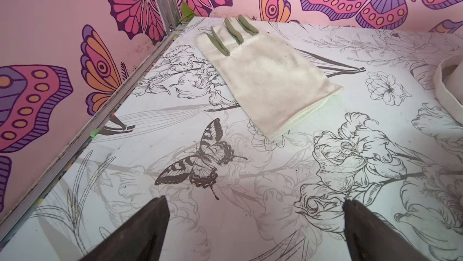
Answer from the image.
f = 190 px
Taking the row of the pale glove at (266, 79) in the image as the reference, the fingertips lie below it.
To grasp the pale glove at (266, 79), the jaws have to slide right.
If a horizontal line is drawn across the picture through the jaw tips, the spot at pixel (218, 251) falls below it.
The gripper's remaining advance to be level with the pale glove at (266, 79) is 7.7 inches.
